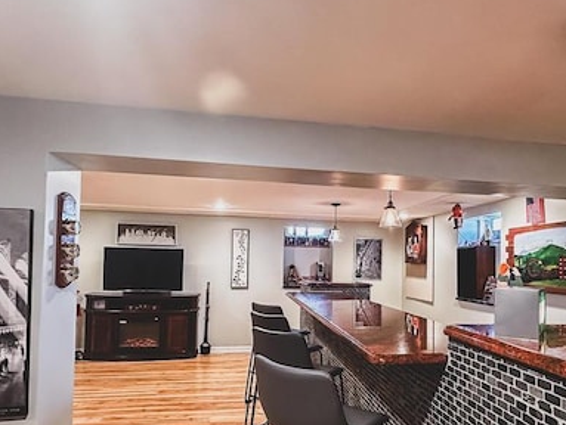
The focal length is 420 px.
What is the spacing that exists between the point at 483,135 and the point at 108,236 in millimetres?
5908

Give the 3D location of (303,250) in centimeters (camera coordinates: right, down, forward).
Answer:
(38, 67, 724)

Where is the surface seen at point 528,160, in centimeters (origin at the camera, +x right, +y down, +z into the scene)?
(159, -33, 266)

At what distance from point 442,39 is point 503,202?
3465 mm

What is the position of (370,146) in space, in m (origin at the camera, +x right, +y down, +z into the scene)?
(0.52, -0.38, 2.50)

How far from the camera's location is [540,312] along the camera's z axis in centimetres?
129

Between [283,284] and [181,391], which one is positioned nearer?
[181,391]

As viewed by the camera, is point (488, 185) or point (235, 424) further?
point (235, 424)

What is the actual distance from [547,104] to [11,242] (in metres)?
2.67

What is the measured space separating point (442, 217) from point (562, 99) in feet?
12.9

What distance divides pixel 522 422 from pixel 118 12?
5.73ft

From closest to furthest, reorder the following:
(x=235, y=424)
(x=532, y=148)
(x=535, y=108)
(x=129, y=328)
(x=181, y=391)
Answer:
(x=535, y=108) < (x=532, y=148) < (x=235, y=424) < (x=181, y=391) < (x=129, y=328)

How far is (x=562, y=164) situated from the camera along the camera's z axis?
267cm

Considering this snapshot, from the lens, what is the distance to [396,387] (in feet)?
6.37

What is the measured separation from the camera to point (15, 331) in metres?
2.04

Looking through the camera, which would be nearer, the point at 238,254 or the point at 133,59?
the point at 133,59

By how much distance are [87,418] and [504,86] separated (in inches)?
167

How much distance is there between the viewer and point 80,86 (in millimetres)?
2075

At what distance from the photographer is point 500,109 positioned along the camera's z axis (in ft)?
7.12

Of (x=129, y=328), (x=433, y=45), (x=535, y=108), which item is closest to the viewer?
(x=433, y=45)

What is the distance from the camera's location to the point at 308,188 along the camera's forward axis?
4569mm

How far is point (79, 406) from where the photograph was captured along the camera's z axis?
4.22 meters

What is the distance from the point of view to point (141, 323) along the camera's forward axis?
6.39m
